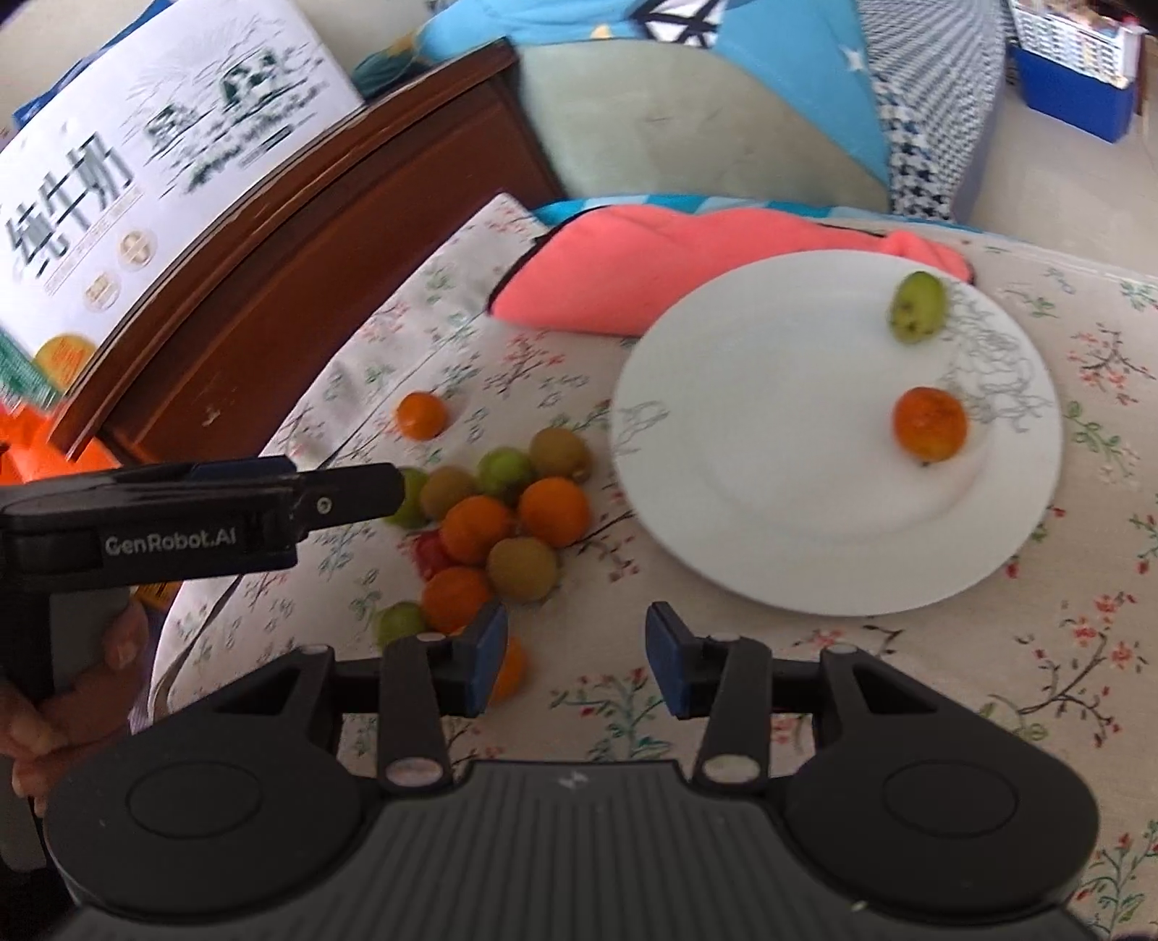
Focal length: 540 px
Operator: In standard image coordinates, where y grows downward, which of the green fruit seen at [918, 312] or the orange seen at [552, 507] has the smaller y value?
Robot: the green fruit
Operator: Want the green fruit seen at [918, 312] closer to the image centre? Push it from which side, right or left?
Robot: right
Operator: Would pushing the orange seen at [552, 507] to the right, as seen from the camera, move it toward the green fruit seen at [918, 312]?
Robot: yes
